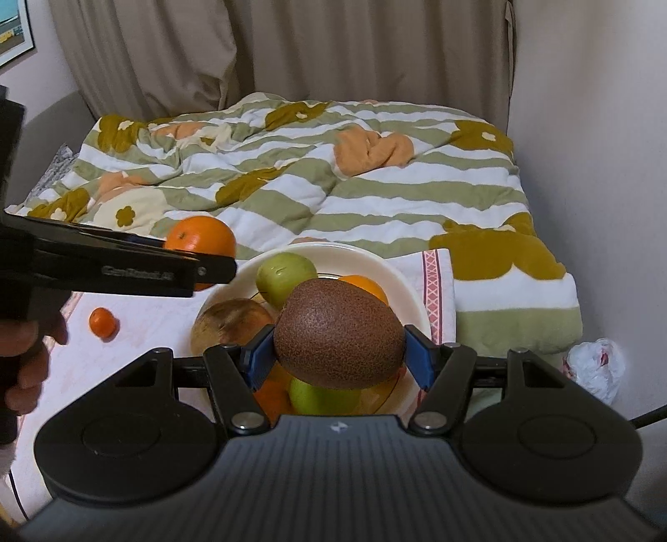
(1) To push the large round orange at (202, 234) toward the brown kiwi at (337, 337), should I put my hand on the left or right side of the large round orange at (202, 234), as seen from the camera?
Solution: Left.
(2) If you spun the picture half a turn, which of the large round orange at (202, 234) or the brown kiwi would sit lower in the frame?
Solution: The large round orange.
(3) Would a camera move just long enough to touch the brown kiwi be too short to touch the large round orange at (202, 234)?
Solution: Yes.
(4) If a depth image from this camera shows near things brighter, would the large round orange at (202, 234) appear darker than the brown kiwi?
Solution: Yes.
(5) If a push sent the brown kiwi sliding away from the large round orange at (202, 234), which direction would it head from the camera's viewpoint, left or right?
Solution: Right.
